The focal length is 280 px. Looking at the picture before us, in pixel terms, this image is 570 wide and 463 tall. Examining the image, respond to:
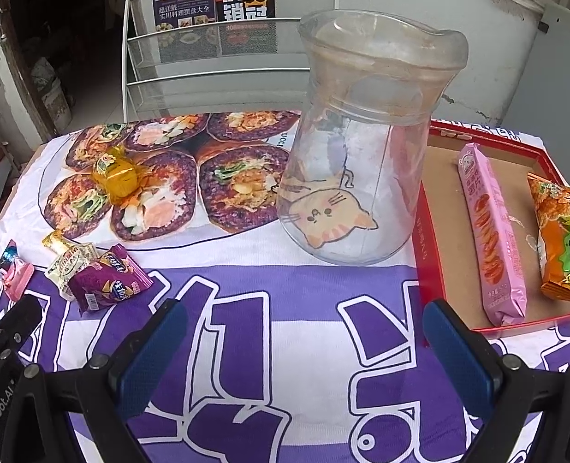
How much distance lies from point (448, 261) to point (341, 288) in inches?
4.69

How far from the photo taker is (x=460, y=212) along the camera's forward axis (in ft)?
0.96

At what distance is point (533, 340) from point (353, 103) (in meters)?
0.30

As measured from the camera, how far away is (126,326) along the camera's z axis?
22.9 cm

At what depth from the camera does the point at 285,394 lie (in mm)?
200

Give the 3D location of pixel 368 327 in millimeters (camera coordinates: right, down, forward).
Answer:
(72, 84, 229)

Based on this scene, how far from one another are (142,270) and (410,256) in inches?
10.69

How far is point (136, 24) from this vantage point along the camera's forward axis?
53.7 centimetres

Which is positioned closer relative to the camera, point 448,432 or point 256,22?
point 448,432

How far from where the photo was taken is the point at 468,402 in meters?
0.06

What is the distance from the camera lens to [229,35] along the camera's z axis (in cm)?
57.0

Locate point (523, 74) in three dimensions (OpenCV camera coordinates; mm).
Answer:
(934, -615, 683)

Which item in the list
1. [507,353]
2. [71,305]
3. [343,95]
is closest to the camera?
[343,95]

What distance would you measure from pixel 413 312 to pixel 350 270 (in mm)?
72

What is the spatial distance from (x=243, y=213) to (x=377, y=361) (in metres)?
0.20

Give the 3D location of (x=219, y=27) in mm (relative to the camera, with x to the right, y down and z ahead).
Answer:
(-173, -499, 552)

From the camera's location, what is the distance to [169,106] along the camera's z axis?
68.6 cm

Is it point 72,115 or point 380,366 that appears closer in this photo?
point 380,366

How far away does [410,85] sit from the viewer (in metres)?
0.12

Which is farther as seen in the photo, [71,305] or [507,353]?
[71,305]

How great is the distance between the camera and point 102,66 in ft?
6.34

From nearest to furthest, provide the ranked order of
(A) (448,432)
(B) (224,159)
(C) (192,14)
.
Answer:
(A) (448,432) < (B) (224,159) < (C) (192,14)

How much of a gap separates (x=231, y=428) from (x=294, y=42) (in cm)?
73.9
